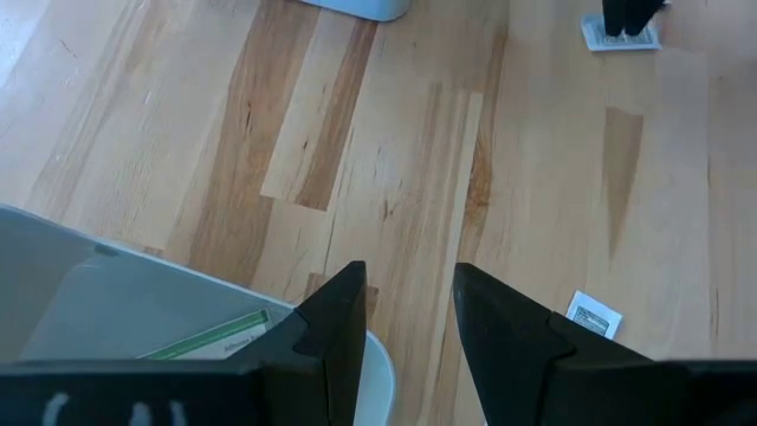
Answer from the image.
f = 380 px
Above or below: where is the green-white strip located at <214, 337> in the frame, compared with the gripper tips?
Below
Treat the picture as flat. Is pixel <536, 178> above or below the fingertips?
Above
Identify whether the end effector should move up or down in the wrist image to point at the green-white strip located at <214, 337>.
Down
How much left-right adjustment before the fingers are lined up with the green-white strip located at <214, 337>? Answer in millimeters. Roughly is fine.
Left: 104 millimetres
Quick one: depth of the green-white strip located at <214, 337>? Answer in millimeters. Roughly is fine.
~215 millimetres
